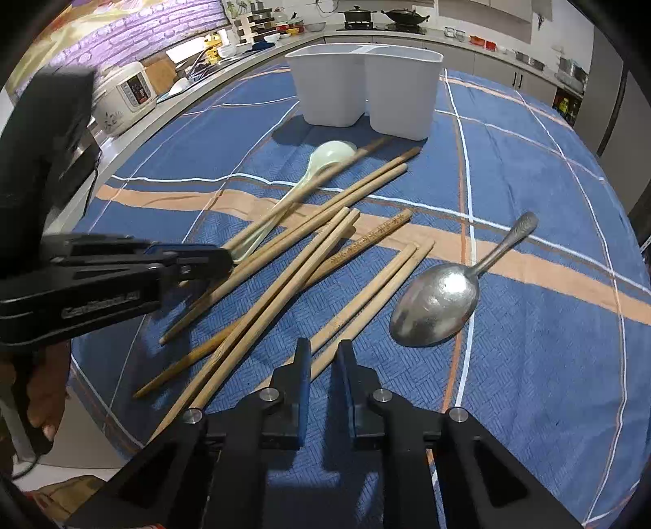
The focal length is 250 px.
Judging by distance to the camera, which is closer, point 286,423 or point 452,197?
point 286,423

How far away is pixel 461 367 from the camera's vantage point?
4.57 inches

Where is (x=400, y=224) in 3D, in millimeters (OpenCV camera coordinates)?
(55, -40, 164)

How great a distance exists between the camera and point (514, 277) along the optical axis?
0.134 metres

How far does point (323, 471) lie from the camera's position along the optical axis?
0.330 feet

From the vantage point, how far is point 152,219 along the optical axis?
0.214 m

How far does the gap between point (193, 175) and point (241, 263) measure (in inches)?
6.24

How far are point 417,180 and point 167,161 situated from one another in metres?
0.320

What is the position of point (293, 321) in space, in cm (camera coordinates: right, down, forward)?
(-1.6, 2.3, 14.4)

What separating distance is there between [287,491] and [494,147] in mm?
357

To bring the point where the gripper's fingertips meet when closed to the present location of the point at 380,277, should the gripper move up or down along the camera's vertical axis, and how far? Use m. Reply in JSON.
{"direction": "up", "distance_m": 0.039}

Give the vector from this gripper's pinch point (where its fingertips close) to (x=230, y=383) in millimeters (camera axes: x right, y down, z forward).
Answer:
(-54, 22, 1)

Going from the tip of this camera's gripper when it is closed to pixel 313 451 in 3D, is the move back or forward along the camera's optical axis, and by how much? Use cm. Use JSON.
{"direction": "back", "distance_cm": 2.2}

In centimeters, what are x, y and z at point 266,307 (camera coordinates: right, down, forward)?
(-3.1, 1.4, 14.1)

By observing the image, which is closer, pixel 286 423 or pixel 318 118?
pixel 286 423

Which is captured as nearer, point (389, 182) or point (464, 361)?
point (464, 361)

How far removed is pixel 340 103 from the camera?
21.1cm

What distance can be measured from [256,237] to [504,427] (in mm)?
203

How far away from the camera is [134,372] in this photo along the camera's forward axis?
138mm

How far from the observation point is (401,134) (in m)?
0.214

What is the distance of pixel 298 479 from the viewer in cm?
10.0

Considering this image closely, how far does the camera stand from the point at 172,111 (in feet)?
1.919

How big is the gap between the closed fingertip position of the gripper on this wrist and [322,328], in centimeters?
1.2

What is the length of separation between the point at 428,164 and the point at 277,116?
0.683ft

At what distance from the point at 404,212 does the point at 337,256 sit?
5.9 cm

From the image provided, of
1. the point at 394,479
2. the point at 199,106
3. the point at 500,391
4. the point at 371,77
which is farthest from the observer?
the point at 199,106

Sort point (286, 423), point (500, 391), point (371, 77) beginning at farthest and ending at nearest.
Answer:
point (371, 77), point (500, 391), point (286, 423)
